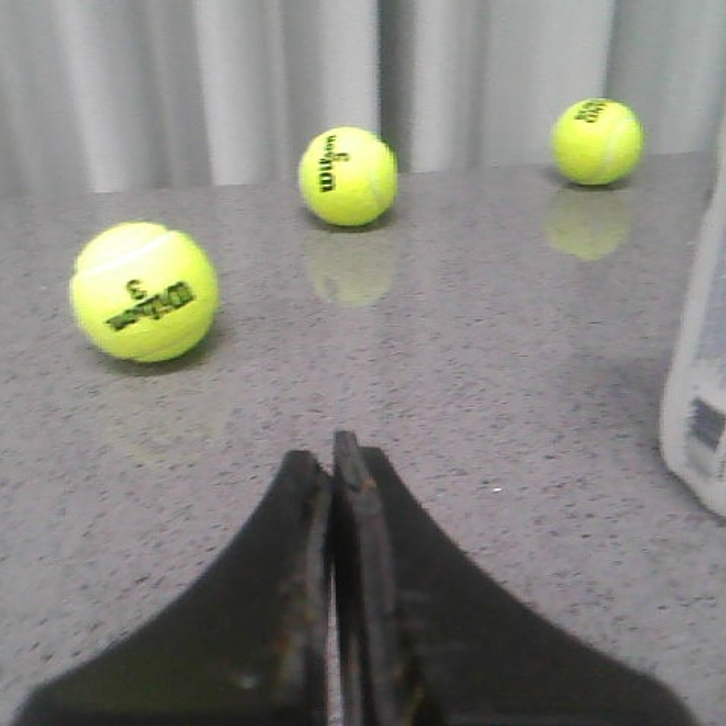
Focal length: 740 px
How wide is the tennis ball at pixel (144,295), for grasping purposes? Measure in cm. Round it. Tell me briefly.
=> roughly 7 centimetres
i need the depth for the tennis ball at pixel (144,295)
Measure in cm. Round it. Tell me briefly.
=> It's 33 centimetres away.
